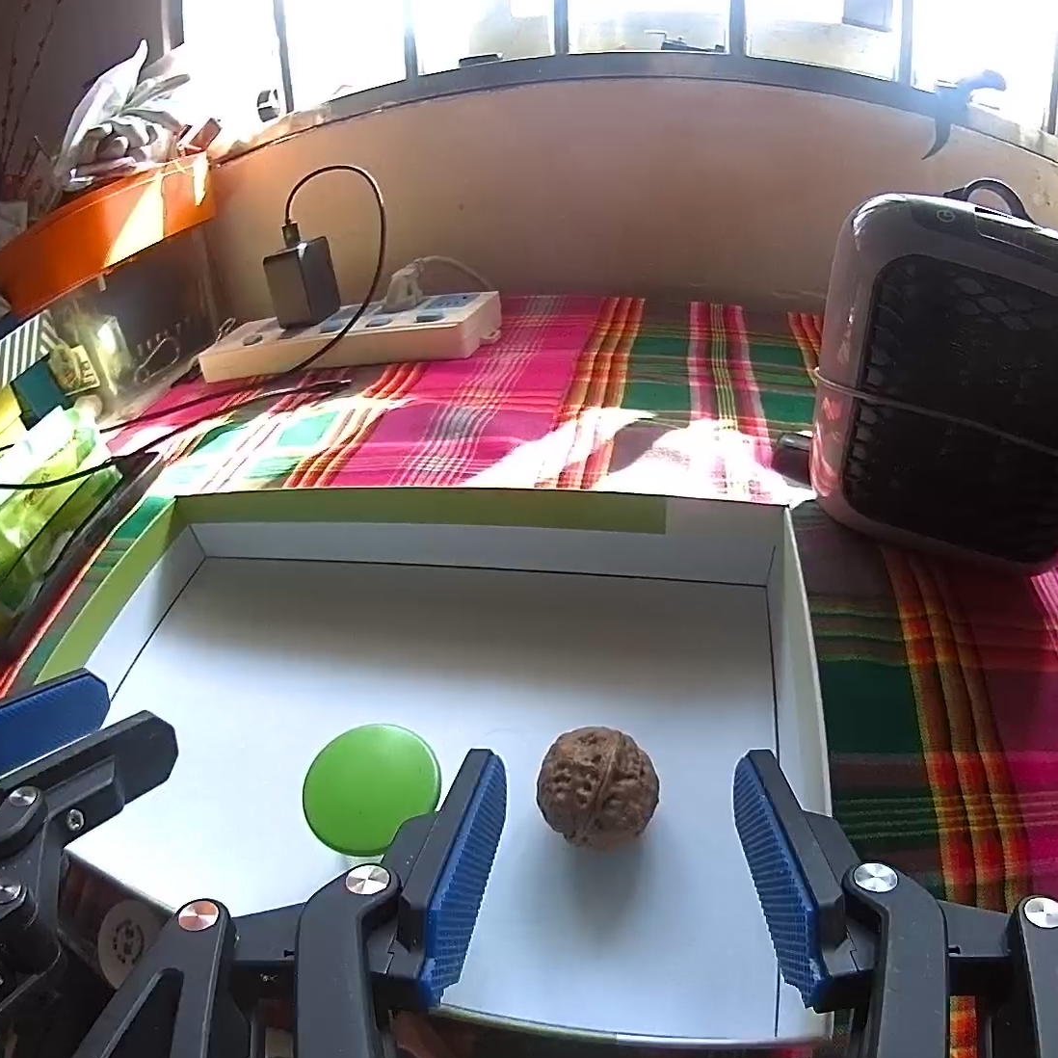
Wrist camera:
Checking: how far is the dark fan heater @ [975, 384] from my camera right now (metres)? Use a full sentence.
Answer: The distance between the lens and the dark fan heater @ [975, 384] is 0.153 m.
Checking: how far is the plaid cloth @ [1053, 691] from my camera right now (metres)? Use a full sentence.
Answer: The distance between the lens and the plaid cloth @ [1053, 691] is 0.167 m.
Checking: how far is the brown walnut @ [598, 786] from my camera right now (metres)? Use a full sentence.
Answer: The distance between the lens and the brown walnut @ [598, 786] is 0.127 m.
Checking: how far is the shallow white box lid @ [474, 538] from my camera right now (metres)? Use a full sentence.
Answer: The distance between the lens and the shallow white box lid @ [474, 538] is 0.196 m.
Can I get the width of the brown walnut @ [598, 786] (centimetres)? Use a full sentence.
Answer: The span of the brown walnut @ [598, 786] from edge to edge is 2.8 cm.
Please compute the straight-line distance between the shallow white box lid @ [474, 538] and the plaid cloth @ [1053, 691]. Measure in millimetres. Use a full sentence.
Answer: The real-world distance between the shallow white box lid @ [474, 538] and the plaid cloth @ [1053, 691] is approximately 211 mm.
